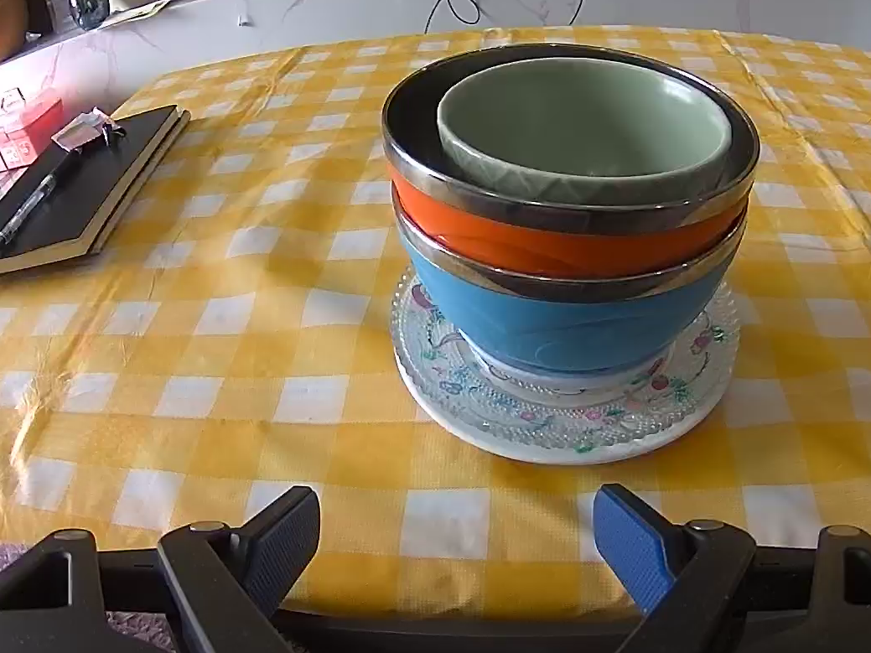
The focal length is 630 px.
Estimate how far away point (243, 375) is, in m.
0.284
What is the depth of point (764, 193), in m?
0.354
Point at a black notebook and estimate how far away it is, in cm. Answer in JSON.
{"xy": [86, 203], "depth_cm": 38.2}
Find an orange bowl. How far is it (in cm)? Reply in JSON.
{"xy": [515, 248], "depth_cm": 17.4}
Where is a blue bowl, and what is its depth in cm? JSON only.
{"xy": [585, 335], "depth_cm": 19.4}
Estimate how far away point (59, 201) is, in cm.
39.6
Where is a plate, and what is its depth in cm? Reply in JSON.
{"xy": [515, 418], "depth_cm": 23.5}
